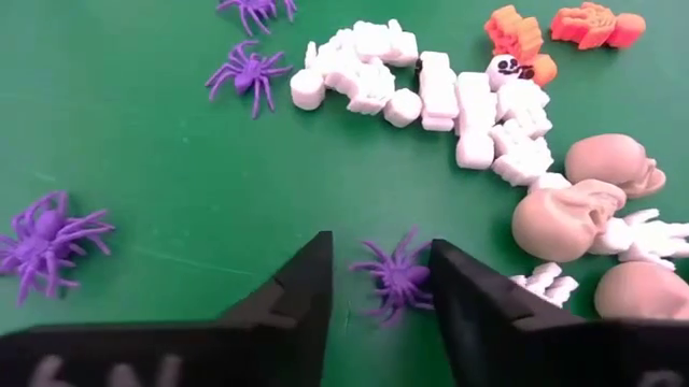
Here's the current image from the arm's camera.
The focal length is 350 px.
What's the 3D distance pixel [272, 190] to pixel [385, 125]? Reply in plain English.
Roughly 4.8 centimetres in a straight line.
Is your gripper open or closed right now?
It's open.
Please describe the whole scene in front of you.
I'm looking at a green surface with purple toy spiders on the left, along the top and near my black gripper fingers. A cluster of small white figures runs from the top middle to the right, where there are also some beige toy skulls. A few orange pieces lie near the top right.
Find the distance between the purple spider near [396, 277] and the cream skulls near [565, 218]. Reply in plain English.
They're about 5.2 centimetres apart.
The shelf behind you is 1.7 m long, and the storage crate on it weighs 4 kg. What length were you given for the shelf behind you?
1.7 m
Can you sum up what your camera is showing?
Small plastic spiders, skulls and other white and orange figures are scattered on a green surface, with my dark gripper fingers in the foreground.
